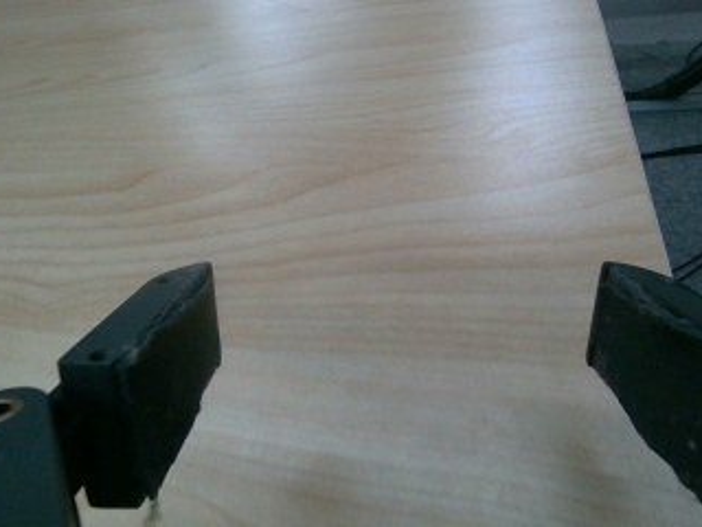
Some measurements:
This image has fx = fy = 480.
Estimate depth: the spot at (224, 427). 131 mm.
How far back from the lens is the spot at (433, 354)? 133 mm.
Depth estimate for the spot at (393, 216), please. 170 mm.
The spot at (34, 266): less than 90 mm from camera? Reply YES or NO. NO.
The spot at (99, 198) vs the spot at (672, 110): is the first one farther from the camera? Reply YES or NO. NO.
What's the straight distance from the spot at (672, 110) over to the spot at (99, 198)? 1366 mm.
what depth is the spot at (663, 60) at 1311 mm.
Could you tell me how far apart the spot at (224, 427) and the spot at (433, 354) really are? 61 mm.
